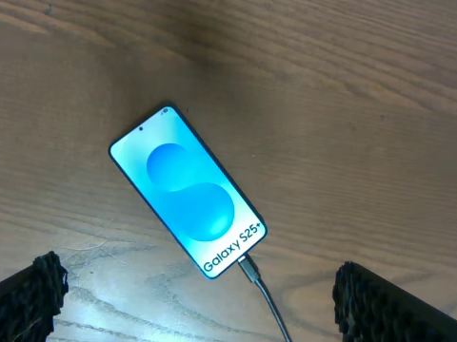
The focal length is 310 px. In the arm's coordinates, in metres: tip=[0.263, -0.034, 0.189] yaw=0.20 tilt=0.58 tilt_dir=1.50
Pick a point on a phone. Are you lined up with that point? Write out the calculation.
Phone: pixel (164, 158)
Going straight down, the gripper lands at: (161, 226)
Error right in the picture ≈ 0.001 m
Error up in the picture ≈ 0.064 m
Picture right, in the arm's axes = (cos(yaw), sin(yaw)) = (cos(0.20), sin(0.20)) = (0.980, 0.199)
Picture up, in the arm's axes = (-sin(yaw), cos(yaw)) = (-0.199, 0.980)
Move = error right · picture right + error up · picture up = 0.001 · (0.980, 0.199) + 0.064 · (-0.199, 0.980) = (-0.012, 0.063) m
New position = tip + move = (0.263, -0.034) + (-0.012, 0.063) = (0.251, 0.029) m
Length of the move = √((-0.012)² + 0.063²) = 0.064 m
Lined up (within 0.02 m)? 0.064 ≥ 0.02, so no
